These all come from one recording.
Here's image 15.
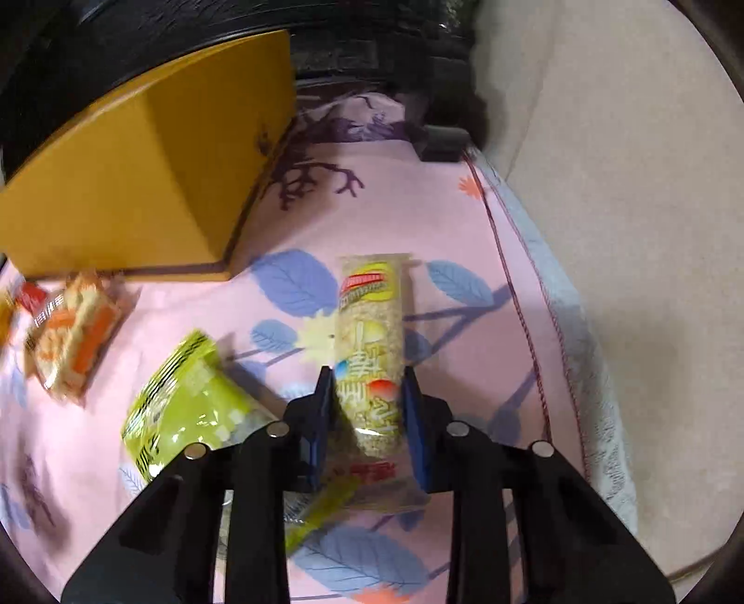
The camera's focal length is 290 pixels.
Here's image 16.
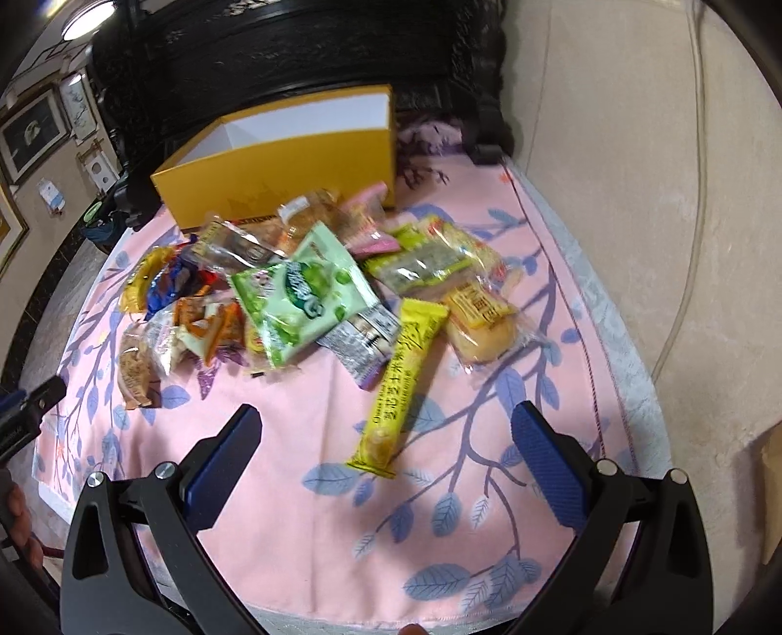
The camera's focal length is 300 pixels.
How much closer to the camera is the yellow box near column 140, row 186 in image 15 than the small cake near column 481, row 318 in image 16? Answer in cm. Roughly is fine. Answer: 13
